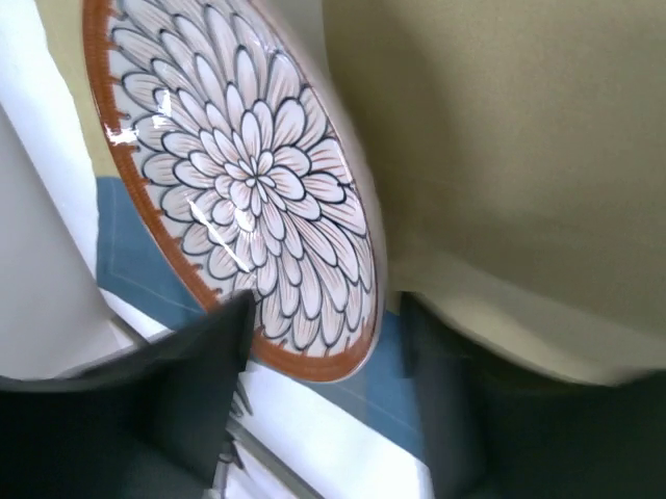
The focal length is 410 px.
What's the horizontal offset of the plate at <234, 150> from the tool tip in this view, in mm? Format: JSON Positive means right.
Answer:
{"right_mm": -50}
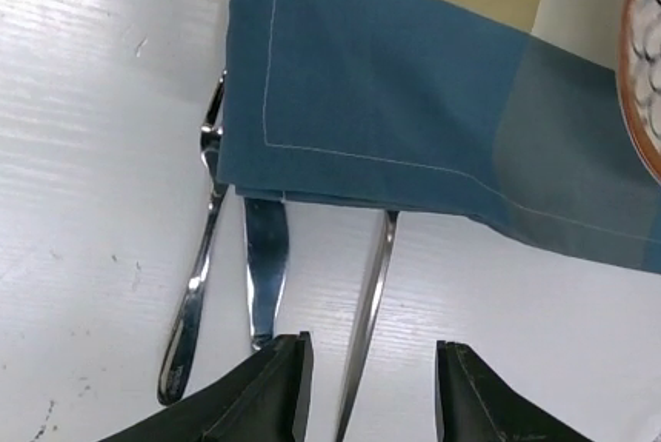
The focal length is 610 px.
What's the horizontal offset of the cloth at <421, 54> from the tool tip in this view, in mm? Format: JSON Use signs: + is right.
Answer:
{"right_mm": 18}
